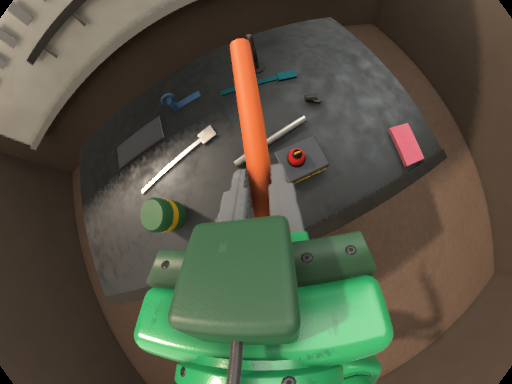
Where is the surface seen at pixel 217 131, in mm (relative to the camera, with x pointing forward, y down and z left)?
(593, -203, 129)

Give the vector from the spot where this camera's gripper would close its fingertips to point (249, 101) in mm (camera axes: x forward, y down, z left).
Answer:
(-18, -64, 10)

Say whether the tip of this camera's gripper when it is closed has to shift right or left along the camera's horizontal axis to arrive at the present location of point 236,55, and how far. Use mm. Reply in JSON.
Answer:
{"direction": "left", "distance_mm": 22}

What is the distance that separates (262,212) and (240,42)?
15.7 cm

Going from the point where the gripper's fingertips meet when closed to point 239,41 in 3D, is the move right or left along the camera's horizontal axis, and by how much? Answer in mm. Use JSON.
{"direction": "left", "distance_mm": 20}

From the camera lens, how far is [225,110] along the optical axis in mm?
601

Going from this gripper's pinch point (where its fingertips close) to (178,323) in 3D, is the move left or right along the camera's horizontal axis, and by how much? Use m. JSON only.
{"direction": "left", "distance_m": 0.022}

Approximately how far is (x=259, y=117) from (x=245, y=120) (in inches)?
0.46

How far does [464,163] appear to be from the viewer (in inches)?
42.29

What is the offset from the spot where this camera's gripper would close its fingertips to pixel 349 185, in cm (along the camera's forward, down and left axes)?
(34.8, -1.0, -27.3)

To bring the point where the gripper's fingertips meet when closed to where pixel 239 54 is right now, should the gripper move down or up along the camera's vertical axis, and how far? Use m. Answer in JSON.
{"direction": "up", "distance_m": 0.114}

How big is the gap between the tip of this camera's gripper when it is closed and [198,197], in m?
0.45

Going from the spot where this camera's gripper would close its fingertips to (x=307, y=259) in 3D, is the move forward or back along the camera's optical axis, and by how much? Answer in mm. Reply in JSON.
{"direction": "back", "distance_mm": 94}

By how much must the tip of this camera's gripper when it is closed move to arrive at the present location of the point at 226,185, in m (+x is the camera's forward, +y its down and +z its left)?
(0.404, -0.010, 0.094)

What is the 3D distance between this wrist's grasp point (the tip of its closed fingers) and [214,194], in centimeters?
42.7

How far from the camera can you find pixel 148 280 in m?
0.07

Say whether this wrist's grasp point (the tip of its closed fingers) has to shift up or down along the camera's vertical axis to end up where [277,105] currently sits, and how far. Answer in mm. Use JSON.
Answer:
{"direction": "up", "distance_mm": 279}

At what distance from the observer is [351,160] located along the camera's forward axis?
1.687ft

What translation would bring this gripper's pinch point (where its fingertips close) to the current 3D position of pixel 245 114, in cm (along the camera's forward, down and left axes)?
(-1.6, -5.3, 1.3)
